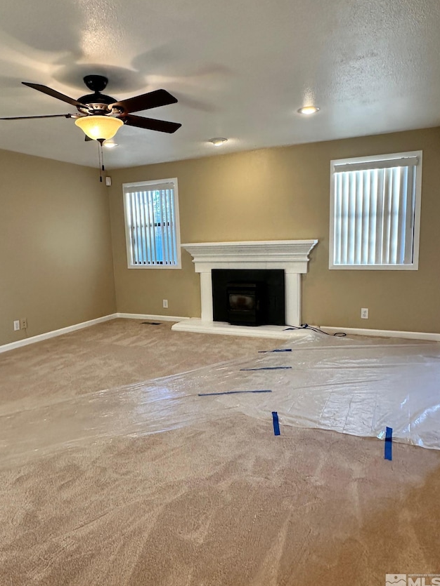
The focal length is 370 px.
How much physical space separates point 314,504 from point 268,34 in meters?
2.43

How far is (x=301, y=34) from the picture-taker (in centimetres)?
204

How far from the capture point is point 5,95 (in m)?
2.72

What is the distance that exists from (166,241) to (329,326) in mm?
2625

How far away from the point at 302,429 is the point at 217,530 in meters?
0.98

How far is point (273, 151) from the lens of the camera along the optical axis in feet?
15.5

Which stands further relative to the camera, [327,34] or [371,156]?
[371,156]

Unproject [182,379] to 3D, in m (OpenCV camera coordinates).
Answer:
(-0.33, 0.76, 3.28)

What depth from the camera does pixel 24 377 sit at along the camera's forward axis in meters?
3.50

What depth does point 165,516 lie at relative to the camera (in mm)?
1698

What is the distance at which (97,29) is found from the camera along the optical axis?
6.42 feet

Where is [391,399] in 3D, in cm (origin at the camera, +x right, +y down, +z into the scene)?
(124, 77, 270)

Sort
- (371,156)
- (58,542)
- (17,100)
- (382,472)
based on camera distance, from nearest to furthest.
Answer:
(58,542)
(382,472)
(17,100)
(371,156)

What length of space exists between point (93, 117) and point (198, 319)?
3361 mm

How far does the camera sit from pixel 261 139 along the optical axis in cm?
425

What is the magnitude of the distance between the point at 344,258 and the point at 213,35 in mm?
3163

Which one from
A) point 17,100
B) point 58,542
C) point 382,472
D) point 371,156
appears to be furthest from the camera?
point 371,156

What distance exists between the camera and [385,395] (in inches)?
109

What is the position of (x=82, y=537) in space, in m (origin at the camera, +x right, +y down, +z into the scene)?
(-0.59, 1.04, 1.59)

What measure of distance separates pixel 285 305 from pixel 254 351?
103 centimetres

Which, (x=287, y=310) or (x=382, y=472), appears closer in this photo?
(x=382, y=472)

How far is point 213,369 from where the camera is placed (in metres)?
3.49

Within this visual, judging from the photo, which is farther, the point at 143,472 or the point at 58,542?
the point at 143,472
